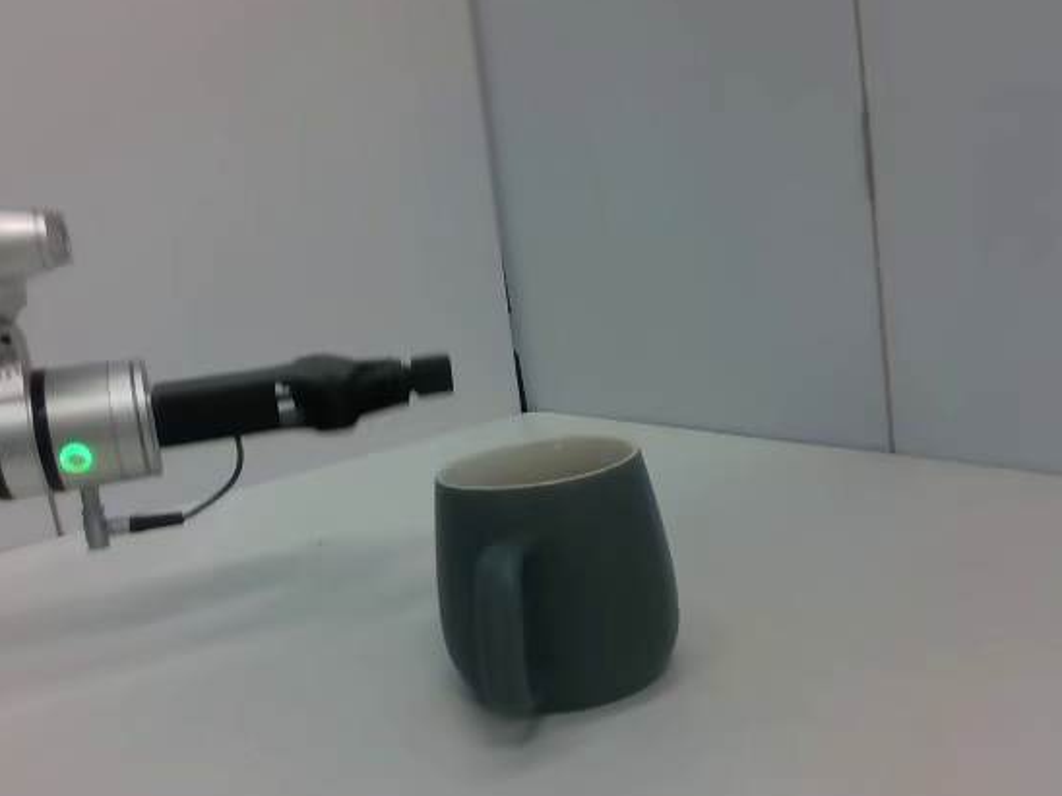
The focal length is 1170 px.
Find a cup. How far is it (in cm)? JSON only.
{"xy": [553, 564], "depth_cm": 42.9}
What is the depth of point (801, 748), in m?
0.39
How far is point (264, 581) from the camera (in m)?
0.66
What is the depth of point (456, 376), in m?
1.01
